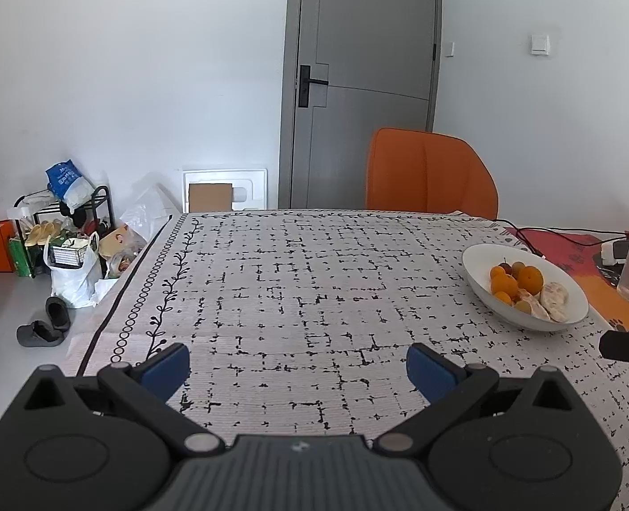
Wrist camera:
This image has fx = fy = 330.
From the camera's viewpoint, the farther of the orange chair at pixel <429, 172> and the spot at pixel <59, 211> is the spot at pixel <59, 211>.
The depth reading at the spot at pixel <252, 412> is 0.23 m.
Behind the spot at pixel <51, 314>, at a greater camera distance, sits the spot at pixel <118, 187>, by 0.39 m.
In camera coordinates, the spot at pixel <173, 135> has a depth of 1.59 m.
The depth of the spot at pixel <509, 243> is 0.57 m.
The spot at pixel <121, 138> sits 1.53 m from the camera.
